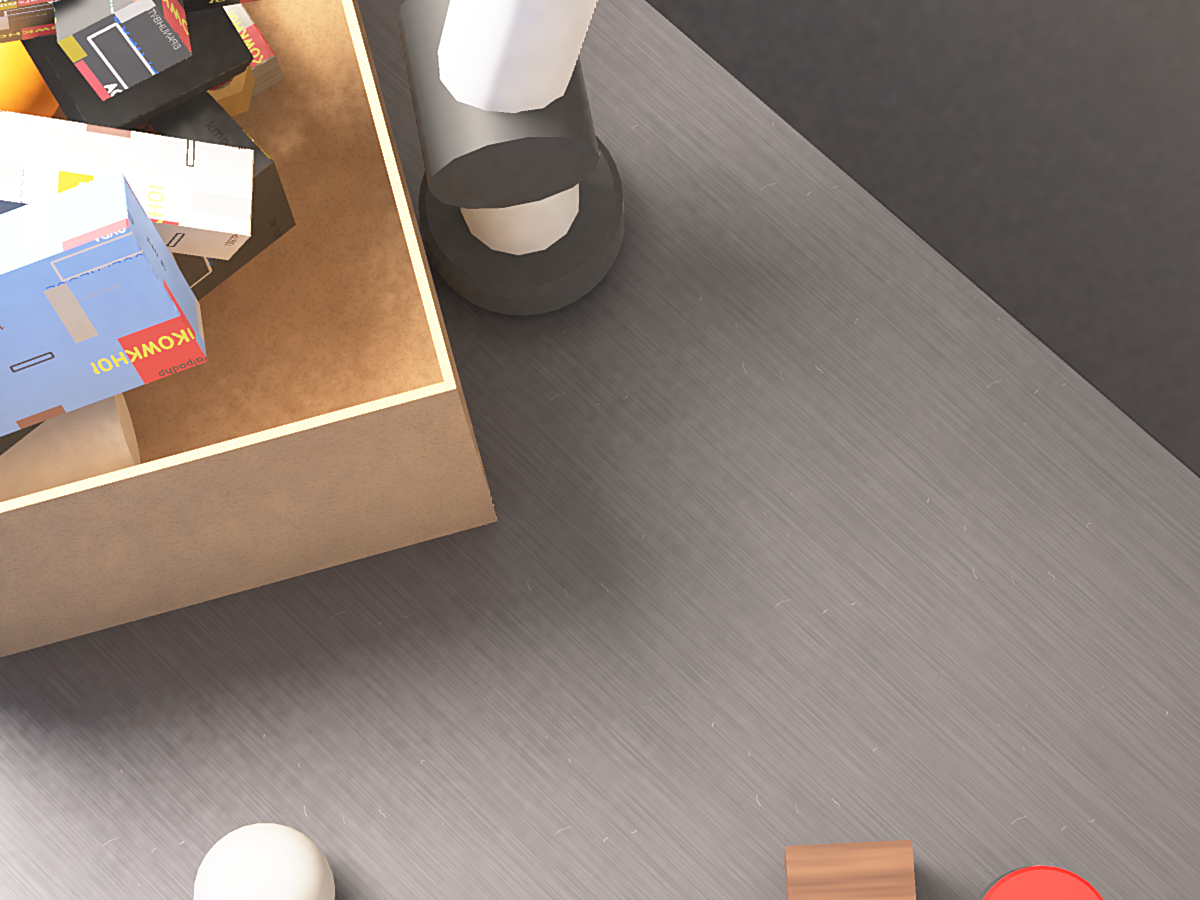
So how far away from us is point (x=407, y=113) in this picture? Measure in meters. Roughly is fine.
1.5
3.6 meters — is point (x=320, y=603) closer than that to the camera?
Yes.
Along the viewing direction, how far away is point (x=64, y=25)? Measure in meters. Roughly is fine.
1.3
How far off is point (x=387, y=888) from whoever took this picture? Measure in meters. Roughly is fine.
1.4
